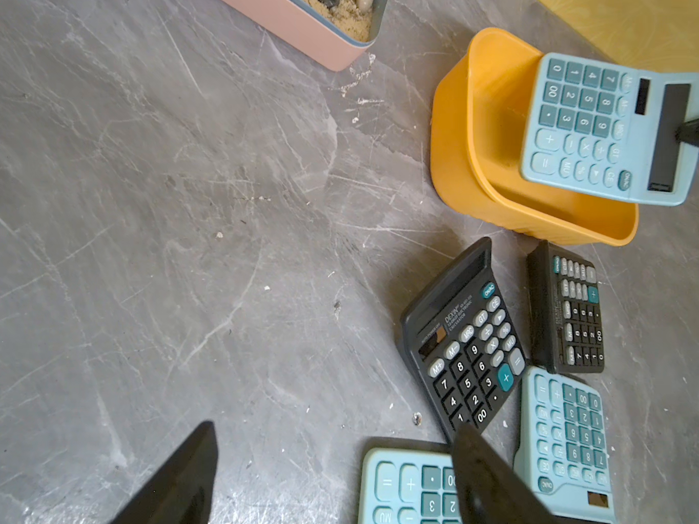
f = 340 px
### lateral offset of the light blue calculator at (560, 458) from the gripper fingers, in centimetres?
Right: 22.0 cm.

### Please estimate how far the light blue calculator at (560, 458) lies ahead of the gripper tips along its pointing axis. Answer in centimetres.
Around 14.5 cm.

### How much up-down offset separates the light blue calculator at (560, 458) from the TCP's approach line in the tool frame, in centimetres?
Down: 22.8 cm.

